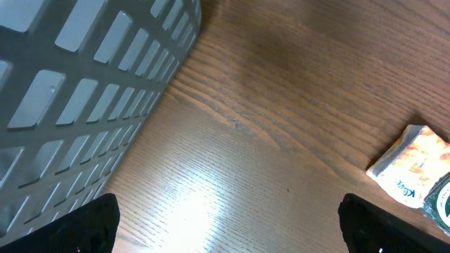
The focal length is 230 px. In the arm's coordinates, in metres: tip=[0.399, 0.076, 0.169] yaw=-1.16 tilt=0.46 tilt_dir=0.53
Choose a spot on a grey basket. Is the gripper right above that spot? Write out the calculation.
Grey basket: pixel (94, 53)
Going straight down, the gripper lands at: (234, 155)
Gap right in the image ≈ -0.068 m
Gap up in the image ≈ 0.071 m
Image right, in the arm's axes = (cos(yaw), sin(yaw)) = (cos(-1.16), sin(-1.16)) = (0.399, -0.917)
Image up, in the arm's axes = (-sin(yaw), cos(yaw)) = (0.917, 0.399)
Move = gap right * image right + gap up * image up = -0.068 * (0.399, -0.917) + 0.071 * (0.917, 0.399) = (0.038, 0.091) m
Target = tip + move = (0.399, 0.076) + (0.038, 0.091) = (0.437, 0.167) m
Length of the move = sqrt(0.038^2 + 0.091^2) = 0.099 m
Lined up (within 0.02 m)? 0.099 >= 0.02, so no
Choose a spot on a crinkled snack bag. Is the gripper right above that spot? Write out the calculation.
Crinkled snack bag: pixel (413, 165)
Going straight down, the gripper lands at: (234, 155)
Gap right in the image ≈ 0.185 m
Gap up in the image ≈ -0.003 m
Image right, in the arm's axes = (cos(yaw), sin(yaw)) = (cos(-1.16), sin(-1.16)) = (0.399, -0.917)
Image up, in the arm's axes = (-sin(yaw), cos(yaw)) = (0.917, 0.399)
Move = gap right * image right + gap up * image up = 0.185 * (0.399, -0.917) + (-0.003) * (0.917, 0.399) = (0.071, -0.171) m
Target = tip + move = (0.399, 0.076) + (0.071, -0.171) = (0.470, -0.095) m
Length of the move = sqrt(0.071^2 + (-0.171)^2) = 0.185 m
Lined up (within 0.02 m)? 0.185 >= 0.02, so no
